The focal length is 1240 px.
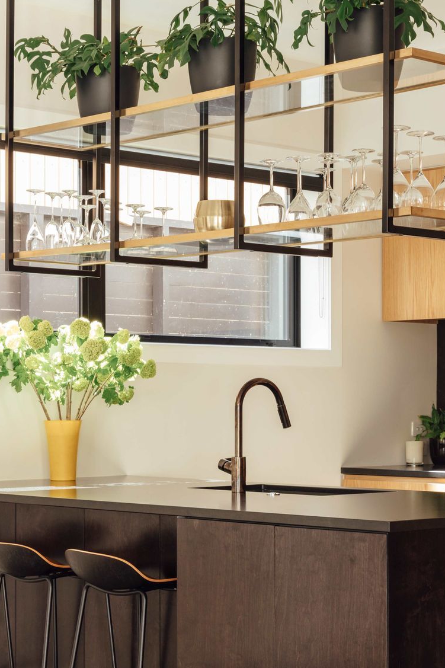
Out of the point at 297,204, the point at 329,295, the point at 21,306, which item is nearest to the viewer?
the point at 297,204

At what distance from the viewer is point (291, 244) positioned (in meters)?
4.38

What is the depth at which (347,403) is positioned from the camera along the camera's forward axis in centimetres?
697

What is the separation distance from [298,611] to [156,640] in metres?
0.97

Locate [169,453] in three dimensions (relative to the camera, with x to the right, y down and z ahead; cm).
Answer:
(-26, 59, 609)

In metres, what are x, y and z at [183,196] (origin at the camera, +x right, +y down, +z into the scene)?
(-0.17, -0.59, 5.42)

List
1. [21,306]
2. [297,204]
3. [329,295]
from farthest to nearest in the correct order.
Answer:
[329,295] → [21,306] → [297,204]

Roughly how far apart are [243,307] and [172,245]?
2.18m

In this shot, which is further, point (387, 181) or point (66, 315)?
point (66, 315)

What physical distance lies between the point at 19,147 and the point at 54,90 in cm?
65

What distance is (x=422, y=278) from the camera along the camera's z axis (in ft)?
23.0

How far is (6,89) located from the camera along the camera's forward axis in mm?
5388

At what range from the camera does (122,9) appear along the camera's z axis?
18.6 feet

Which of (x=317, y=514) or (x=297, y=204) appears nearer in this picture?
(x=317, y=514)

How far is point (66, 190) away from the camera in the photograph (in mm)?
5080

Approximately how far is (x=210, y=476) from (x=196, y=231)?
215 cm

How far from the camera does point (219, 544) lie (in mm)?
3790

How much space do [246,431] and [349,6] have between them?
9.56 feet

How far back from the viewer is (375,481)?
6.81 meters

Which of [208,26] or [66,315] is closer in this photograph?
[208,26]

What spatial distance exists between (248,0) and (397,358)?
104 inches

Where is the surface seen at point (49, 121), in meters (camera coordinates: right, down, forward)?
(-0.80, -0.98, 5.78)

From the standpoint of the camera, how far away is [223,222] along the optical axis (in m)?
4.45
